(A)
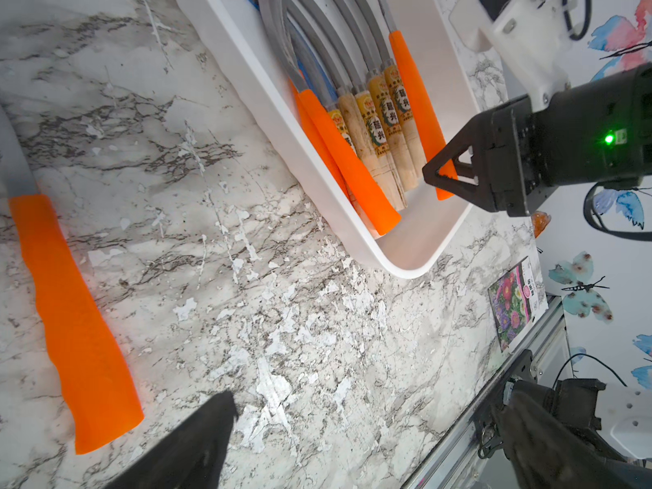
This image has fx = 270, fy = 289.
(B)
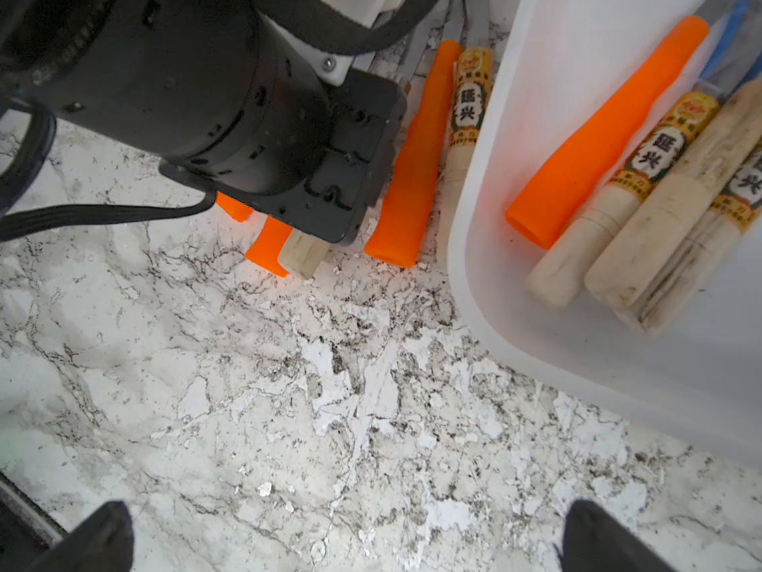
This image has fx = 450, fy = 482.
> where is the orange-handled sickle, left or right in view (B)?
right
